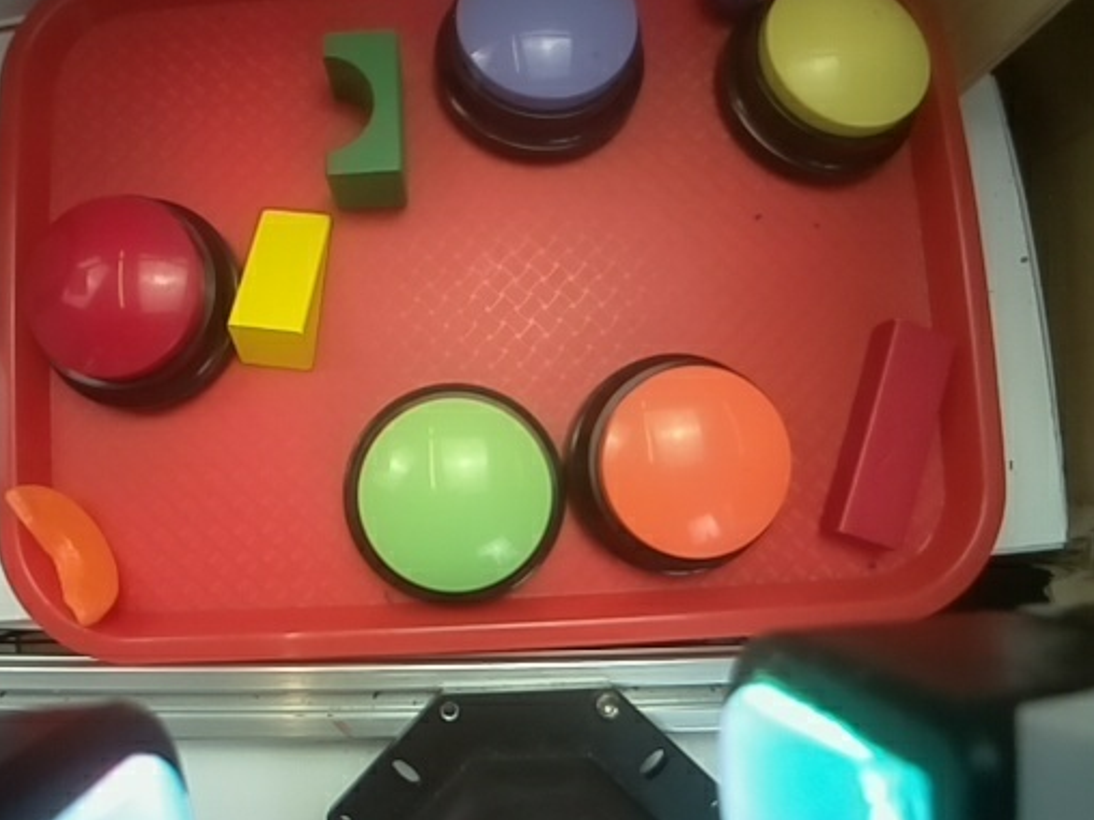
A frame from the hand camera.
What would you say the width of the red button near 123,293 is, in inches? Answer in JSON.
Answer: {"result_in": 3.4}
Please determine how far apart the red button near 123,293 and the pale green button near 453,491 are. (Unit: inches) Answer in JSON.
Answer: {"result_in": 6.4}
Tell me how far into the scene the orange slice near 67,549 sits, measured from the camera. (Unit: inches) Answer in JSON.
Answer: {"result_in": 12.0}
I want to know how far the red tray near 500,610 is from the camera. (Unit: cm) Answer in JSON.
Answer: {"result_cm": 32.0}
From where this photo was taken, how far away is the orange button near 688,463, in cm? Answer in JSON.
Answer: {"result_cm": 29.3}
